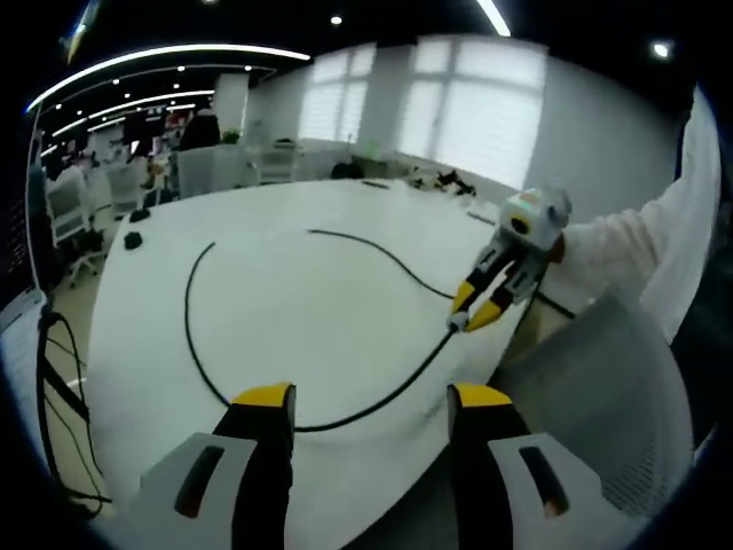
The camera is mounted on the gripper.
| depth reading for pixel (184, 290) | 1.2 ft |
| depth reading for pixel (188, 186) | 3.2 ft |
| depth reading for pixel (546, 122) | 4.9 ft |
| depth reading for pixel (549, 319) | 6.4 ft |
| depth reading for pixel (383, 304) | 1.5 ft |
| depth reading for pixel (401, 191) | 4.6 ft |
